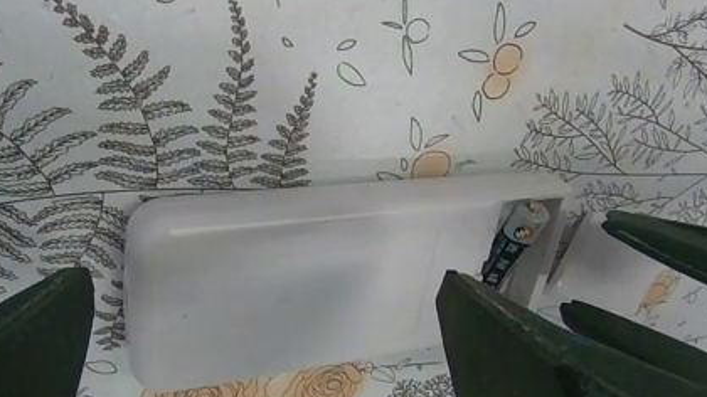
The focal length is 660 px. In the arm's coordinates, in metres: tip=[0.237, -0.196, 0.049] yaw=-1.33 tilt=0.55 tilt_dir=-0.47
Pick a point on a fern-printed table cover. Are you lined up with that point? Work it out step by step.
Fern-printed table cover: pixel (39, 15)
Where the gripper would land: (243, 253)
Offset right in the picture ≈ -0.039 m
Offset up in the picture ≈ 0.057 m
Picture right, in the arm's axes = (cos(yaw), sin(yaw)) = (cos(-1.33), sin(-1.33)) = (0.238, -0.971)
Picture up, in the arm's axes = (-sin(yaw), cos(yaw)) = (0.971, 0.238)
Move = offset right × picture right + offset up × picture up = -0.039 × (0.238, -0.971) + 0.057 × (0.971, 0.238) = (0.046, 0.051) m
Target = tip + move = (0.237, -0.196) + (0.046, 0.051) = (0.283, -0.145) m
Distance to move = √(0.046² + 0.051²) = 0.069 m
Lined up (within 0.02 m)? 0.069 ≥ 0.02, so no
